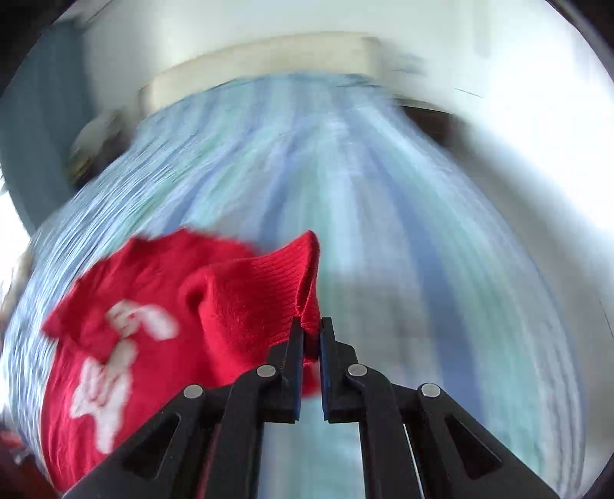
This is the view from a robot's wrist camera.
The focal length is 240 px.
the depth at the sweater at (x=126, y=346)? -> 21.5 centimeters
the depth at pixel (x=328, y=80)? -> 101.1 centimeters
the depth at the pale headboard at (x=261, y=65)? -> 100.7 centimeters
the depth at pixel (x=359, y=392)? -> 6.8 centimeters
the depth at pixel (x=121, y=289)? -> 27.3 centimeters
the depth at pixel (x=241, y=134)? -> 79.4 centimeters
